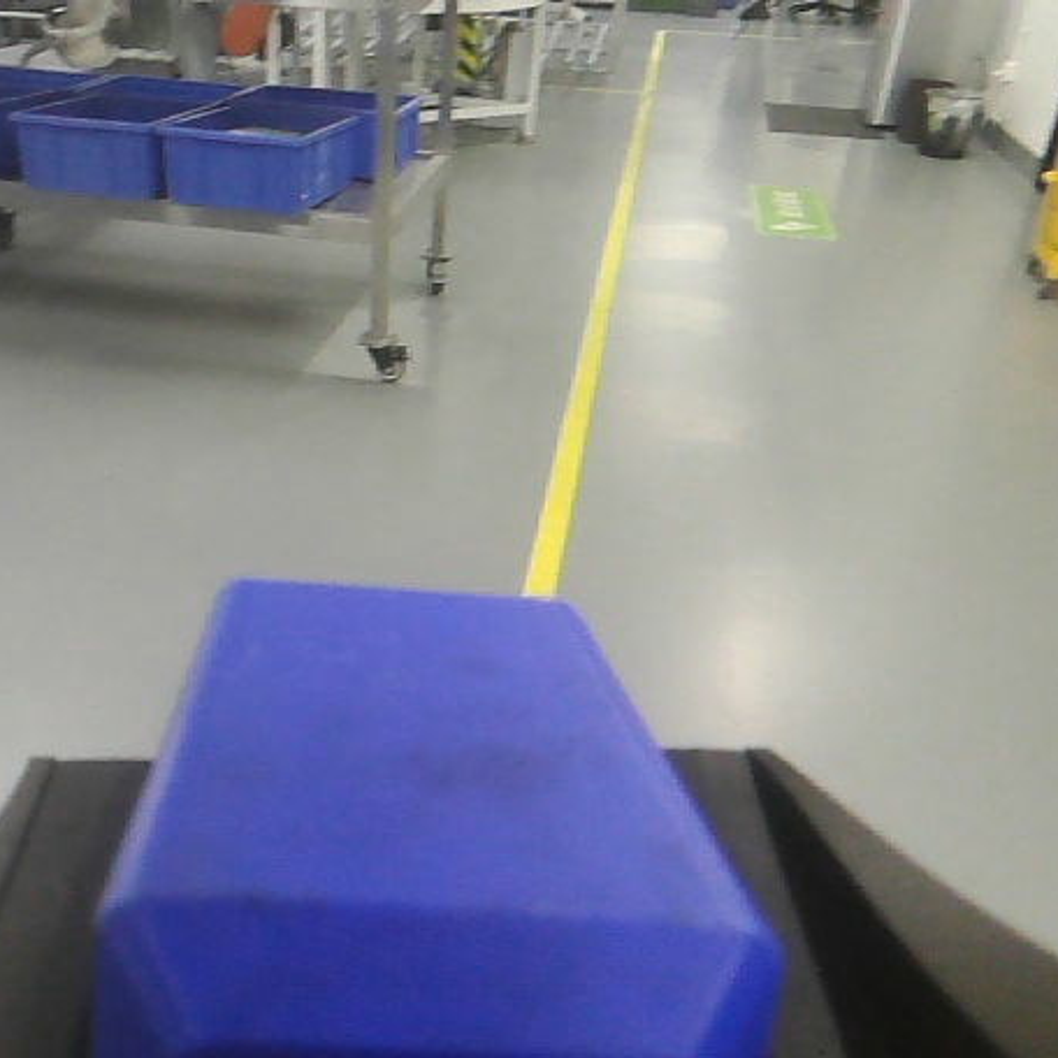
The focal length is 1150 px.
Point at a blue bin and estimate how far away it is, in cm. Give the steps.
Pixel: (418, 880)
Edges: (121, 848), (718, 848)
Apparent span = 718 - 121 = 597 px
Actual span ≈ 4.0 cm
Depth = focal length * actual span / apparent span = 1150 * 4.0 / 597 = 7.7 cm
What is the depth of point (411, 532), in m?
2.092
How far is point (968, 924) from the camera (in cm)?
8.1
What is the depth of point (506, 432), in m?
2.459
